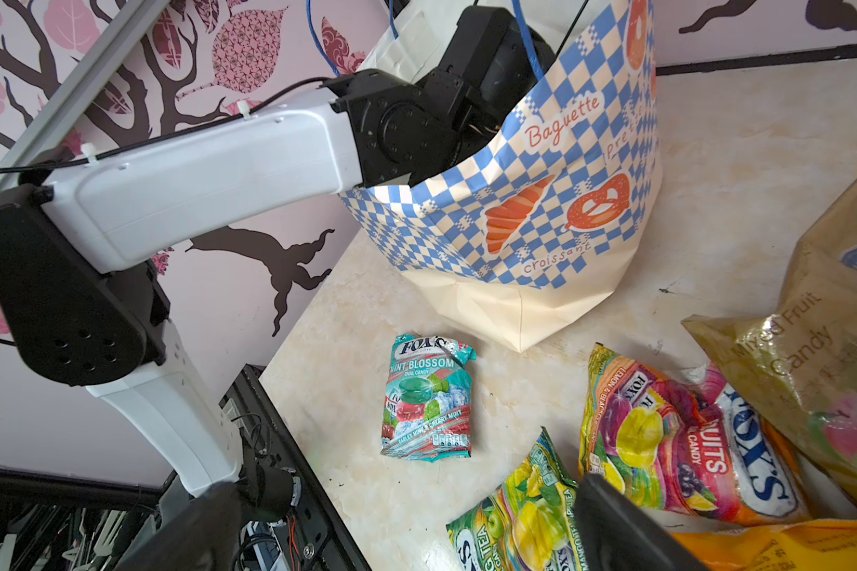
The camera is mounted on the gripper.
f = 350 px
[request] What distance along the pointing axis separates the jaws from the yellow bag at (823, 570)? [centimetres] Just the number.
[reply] 4.2
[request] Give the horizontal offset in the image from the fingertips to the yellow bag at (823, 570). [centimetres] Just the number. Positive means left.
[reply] -22.4
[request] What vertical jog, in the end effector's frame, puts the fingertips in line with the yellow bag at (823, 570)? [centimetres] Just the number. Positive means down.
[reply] 11.9
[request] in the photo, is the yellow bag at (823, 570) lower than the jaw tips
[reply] yes
